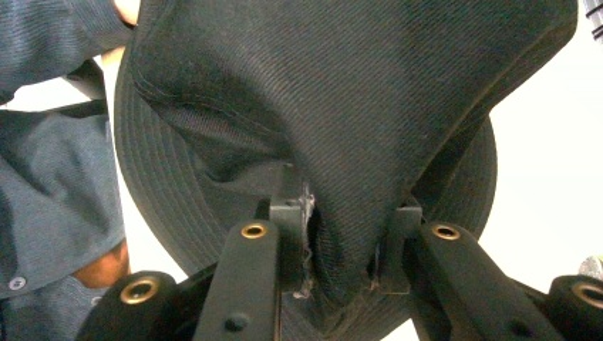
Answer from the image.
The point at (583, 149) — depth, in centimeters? 37.1 cm
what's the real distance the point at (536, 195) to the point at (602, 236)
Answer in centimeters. 8.4 cm
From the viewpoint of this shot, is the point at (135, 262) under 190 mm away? Nope
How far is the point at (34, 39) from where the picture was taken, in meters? 0.320 m
